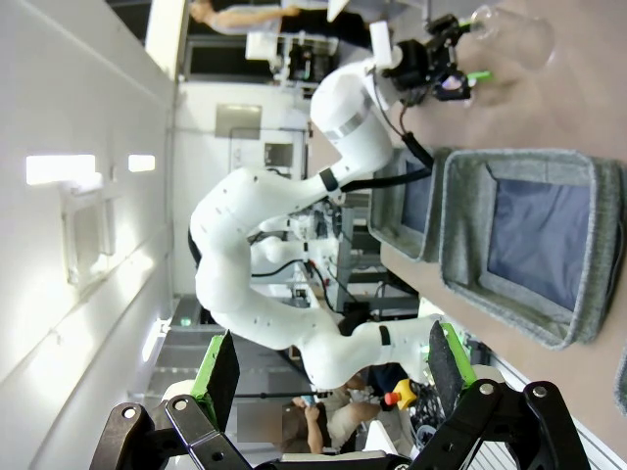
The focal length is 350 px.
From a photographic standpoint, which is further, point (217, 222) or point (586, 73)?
point (217, 222)

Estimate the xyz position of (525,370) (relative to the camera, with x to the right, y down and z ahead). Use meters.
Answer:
(0.321, 0.190, 0.448)

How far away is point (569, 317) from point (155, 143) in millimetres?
4888

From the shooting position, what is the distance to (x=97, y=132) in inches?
101.53

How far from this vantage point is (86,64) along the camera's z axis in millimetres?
2166

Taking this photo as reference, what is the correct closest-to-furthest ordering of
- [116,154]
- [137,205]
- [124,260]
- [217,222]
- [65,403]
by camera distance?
[217,222] < [65,403] < [116,154] < [124,260] < [137,205]

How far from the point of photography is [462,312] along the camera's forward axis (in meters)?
0.628

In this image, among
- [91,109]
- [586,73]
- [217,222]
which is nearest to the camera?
[586,73]

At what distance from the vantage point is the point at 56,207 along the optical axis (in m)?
1.984

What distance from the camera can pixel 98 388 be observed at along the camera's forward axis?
8.188ft

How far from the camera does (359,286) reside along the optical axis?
2.409 metres

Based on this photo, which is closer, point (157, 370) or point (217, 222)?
point (217, 222)

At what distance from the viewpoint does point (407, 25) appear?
8.336 feet

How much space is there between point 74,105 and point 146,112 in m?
1.873

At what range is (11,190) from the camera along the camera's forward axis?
1.454 m

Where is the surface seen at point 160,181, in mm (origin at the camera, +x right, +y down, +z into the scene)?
(-2127, -879, 4663)

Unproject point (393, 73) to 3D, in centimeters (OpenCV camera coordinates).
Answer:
(12.9, -27.1, 51.4)

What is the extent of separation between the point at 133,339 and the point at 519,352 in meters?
3.898

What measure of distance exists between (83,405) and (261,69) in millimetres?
5377

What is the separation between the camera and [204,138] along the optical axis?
5318mm

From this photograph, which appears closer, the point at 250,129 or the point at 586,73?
the point at 586,73

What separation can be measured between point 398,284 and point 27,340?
240.6cm

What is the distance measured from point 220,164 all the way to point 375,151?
202.04 inches
